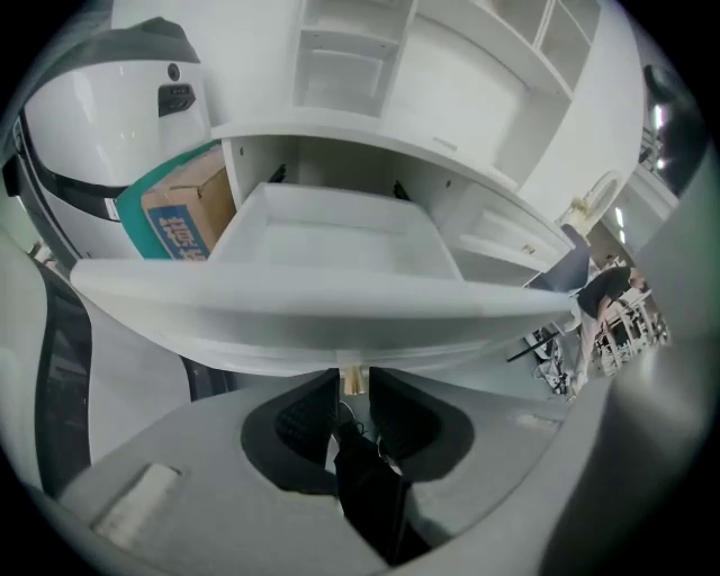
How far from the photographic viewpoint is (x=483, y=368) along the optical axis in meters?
0.840

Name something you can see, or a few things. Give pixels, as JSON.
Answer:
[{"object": "box", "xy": [179, 221]}, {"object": "small tan knob", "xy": [352, 377]}]

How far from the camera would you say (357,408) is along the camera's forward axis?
1.867 ft

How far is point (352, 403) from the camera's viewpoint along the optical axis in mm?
577

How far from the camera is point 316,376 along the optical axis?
8.3cm

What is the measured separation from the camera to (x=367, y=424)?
54.2cm
